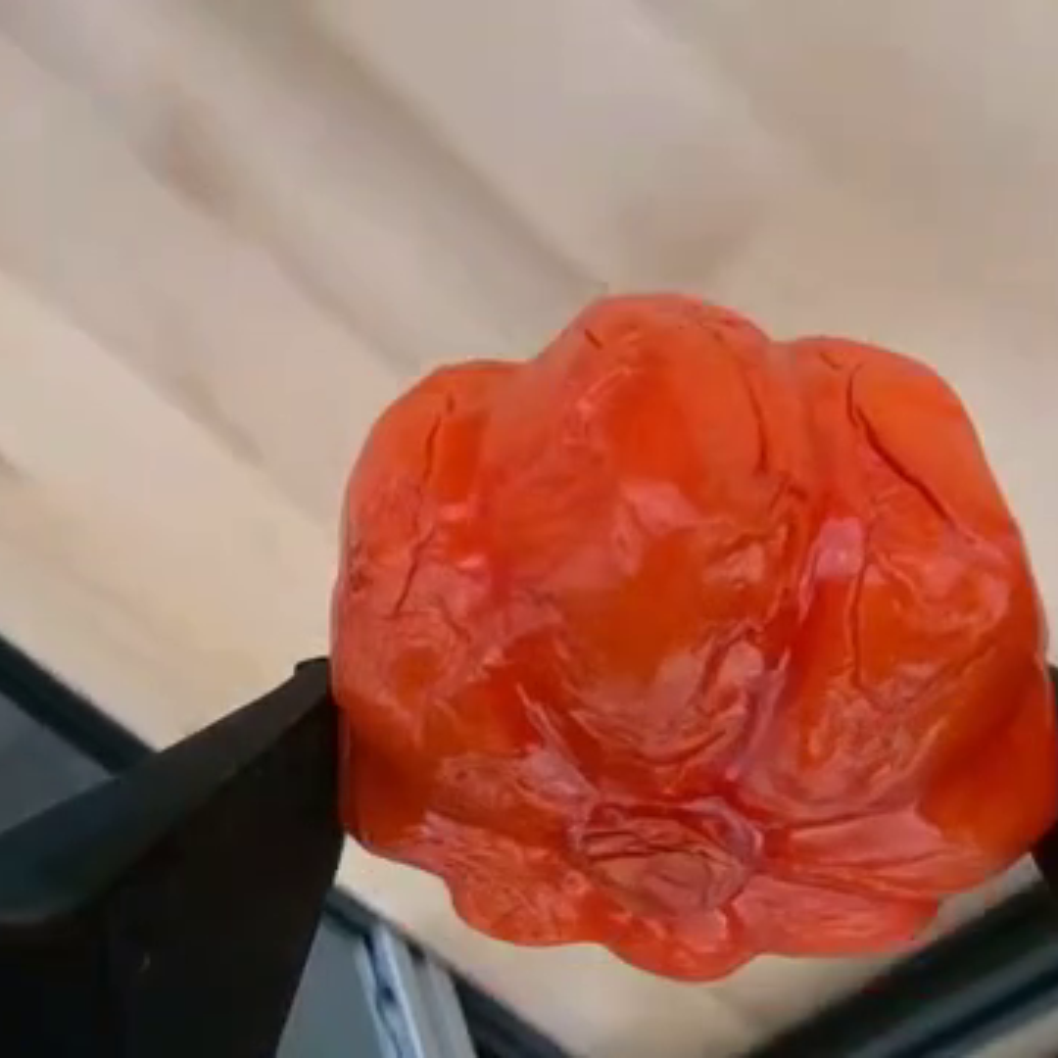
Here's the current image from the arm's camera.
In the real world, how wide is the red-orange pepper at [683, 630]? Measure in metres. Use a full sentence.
The red-orange pepper at [683, 630] has a width of 0.064 metres.
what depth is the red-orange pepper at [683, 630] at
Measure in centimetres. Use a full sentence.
From where the picture was taken, the red-orange pepper at [683, 630] is about 7.7 centimetres away.
